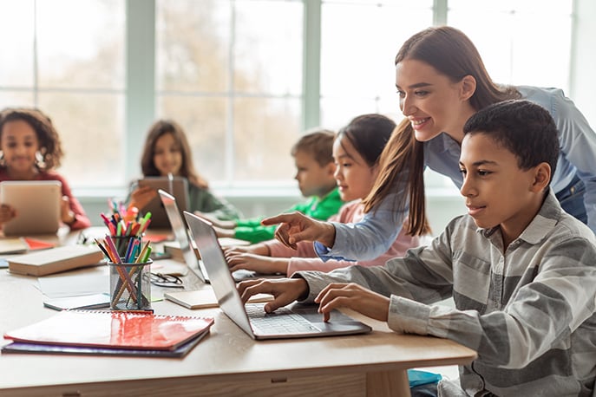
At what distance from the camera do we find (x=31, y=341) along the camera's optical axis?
1.08m

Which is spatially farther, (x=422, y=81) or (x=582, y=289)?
(x=422, y=81)

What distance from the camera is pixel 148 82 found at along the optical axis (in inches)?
158

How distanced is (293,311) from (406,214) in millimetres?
673

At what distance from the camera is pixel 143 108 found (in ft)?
13.2

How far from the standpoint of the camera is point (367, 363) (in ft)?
3.32

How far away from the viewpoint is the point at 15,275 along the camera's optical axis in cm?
180

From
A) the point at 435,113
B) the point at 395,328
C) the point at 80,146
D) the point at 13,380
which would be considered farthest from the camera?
the point at 80,146

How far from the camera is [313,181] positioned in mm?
2816

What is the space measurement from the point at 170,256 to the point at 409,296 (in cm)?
93

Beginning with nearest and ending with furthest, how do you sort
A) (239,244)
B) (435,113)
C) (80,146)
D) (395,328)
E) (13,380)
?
(13,380) < (395,328) < (435,113) < (239,244) < (80,146)

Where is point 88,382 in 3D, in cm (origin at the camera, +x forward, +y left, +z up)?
(91, 27, -24)

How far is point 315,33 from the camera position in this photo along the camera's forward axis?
424cm

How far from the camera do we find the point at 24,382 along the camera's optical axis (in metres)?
0.91

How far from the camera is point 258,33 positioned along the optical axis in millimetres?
4199

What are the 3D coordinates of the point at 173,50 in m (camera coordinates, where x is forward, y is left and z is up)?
(4.09, 0.71, 0.85)

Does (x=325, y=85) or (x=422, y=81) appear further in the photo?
(x=325, y=85)

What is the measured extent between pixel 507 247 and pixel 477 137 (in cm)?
21

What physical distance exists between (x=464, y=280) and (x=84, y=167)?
3105mm

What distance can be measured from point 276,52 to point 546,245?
3.19m

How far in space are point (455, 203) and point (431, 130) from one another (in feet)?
9.12

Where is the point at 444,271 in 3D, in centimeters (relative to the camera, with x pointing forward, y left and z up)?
(146, -30, -15)

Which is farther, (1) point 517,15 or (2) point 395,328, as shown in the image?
(1) point 517,15
